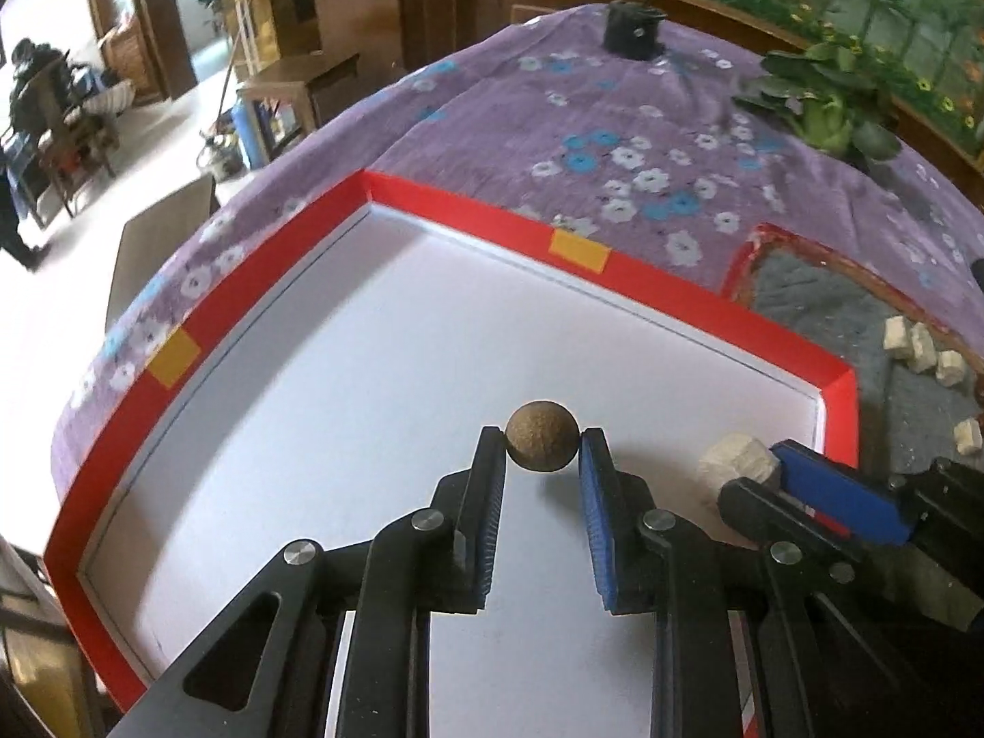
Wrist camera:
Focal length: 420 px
Query: Moving a pointer leftward across the image, is the small brown round fruit at pixel (543, 431) reached after the green leafy plant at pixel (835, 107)?
Result: yes
Query: To grab the green leafy plant, should the gripper move toward the left or right side of the image?
Result: right
Query: Cutting a taut straight cable from the camera to each object, which object, the small brown round fruit at pixel (543, 431) or the green leafy plant, gets the shorter cable?
Result: the small brown round fruit
